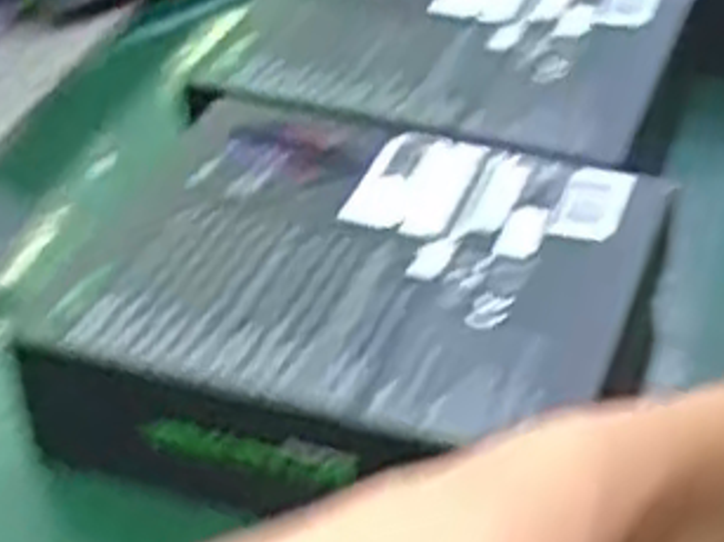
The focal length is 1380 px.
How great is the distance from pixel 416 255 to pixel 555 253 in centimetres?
4.7

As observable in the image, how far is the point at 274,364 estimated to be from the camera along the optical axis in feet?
1.383

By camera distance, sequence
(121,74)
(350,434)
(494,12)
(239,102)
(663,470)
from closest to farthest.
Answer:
1. (663,470)
2. (350,434)
3. (239,102)
4. (494,12)
5. (121,74)

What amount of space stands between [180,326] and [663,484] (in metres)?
0.234

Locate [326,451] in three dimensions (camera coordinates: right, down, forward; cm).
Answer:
(-1.0, 5.4, 41.3)

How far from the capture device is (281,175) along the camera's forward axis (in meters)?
0.496

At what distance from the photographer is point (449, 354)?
1.396 ft

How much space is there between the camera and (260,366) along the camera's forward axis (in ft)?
1.376

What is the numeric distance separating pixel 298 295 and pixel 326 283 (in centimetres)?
1.2

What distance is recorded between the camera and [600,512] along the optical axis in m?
0.213

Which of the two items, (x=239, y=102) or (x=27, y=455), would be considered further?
(x=239, y=102)

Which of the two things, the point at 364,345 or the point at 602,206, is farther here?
the point at 602,206

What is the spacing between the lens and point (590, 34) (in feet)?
1.908

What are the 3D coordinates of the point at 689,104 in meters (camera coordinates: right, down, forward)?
(0.155, -0.079, 0.642)

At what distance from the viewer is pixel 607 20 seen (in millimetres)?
586

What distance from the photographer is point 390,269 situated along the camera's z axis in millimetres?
453

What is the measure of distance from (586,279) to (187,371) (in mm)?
136

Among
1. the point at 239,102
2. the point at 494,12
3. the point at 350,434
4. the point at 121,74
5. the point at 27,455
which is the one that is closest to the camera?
the point at 350,434

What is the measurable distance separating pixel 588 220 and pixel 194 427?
5.99 inches

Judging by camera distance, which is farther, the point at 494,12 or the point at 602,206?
the point at 494,12

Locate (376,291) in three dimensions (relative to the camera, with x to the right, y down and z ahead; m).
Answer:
(0.005, 0.006, 0.441)

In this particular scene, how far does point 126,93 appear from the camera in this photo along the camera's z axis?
0.652m

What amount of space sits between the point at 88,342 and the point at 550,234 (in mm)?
159
